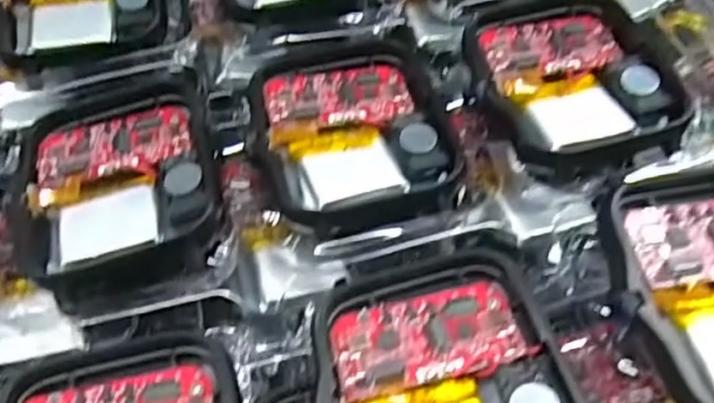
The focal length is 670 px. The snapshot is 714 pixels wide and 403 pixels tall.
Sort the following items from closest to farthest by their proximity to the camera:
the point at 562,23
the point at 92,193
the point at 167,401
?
the point at 167,401
the point at 92,193
the point at 562,23

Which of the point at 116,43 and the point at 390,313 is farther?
the point at 116,43

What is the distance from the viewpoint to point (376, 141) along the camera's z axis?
13.5 centimetres

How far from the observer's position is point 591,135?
0.133 metres

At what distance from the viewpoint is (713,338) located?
4.14 inches

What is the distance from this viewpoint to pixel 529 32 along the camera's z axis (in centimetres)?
14.8

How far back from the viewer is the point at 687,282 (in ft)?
0.354

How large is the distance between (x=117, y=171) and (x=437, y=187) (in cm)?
6.2

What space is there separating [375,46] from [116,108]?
5.7 centimetres

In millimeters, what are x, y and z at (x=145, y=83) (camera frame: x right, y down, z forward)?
(-46, -26, 146)

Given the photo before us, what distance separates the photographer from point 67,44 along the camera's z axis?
0.151 meters

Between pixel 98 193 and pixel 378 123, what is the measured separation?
5.7cm

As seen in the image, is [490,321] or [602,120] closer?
[490,321]

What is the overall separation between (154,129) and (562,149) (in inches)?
3.23

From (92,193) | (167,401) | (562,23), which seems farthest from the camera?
(562,23)

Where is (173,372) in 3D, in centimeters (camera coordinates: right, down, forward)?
(-3.0, 2.8, 11.0)

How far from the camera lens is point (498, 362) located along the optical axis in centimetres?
10.7

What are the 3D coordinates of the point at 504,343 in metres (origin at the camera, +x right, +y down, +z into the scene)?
(0.024, 0.023, 0.109)

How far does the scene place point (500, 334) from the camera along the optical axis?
4.32 inches

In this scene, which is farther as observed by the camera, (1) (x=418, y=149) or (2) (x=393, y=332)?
(1) (x=418, y=149)

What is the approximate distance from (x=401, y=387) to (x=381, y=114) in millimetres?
58

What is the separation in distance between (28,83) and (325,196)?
0.236 feet

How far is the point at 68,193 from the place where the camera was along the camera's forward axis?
12.7 centimetres
